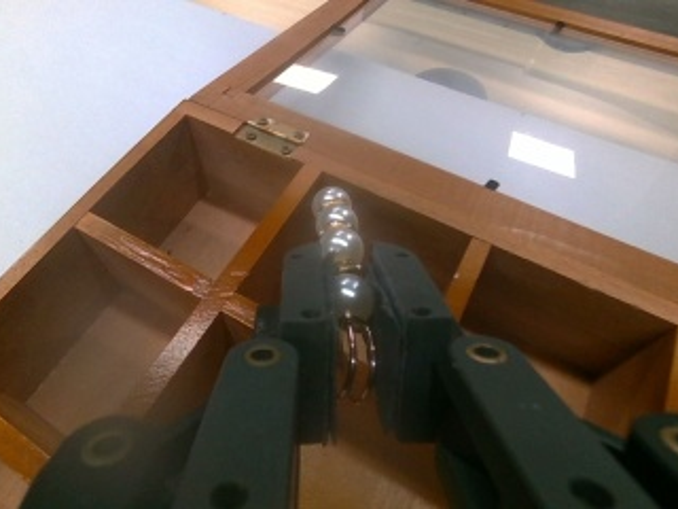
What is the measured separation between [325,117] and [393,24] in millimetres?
84

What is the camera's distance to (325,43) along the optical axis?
0.23 meters

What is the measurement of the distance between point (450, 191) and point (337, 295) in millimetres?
88

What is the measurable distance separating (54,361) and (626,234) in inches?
9.77

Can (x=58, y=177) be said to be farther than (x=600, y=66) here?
No

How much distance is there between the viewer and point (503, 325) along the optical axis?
17.9 centimetres

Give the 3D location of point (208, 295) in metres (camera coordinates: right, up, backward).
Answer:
(-0.040, -0.013, -0.138)

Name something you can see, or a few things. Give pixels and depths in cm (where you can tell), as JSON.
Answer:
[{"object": "pearl string", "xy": [340, 249]}, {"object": "open wooden compartment box", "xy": [121, 319], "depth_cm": 18.3}]

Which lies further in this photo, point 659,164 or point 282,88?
point 659,164

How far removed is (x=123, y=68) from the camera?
10.50 inches

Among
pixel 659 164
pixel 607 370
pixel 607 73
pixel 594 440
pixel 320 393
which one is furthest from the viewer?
pixel 607 73

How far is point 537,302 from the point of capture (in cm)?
16.1

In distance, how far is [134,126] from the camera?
0.797ft

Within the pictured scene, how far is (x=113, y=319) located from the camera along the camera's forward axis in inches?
7.18

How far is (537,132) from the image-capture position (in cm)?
24.6

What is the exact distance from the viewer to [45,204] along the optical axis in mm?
215

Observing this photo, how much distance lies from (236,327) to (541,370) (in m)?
0.12

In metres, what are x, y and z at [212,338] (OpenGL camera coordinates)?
(-0.039, -0.026, -0.140)
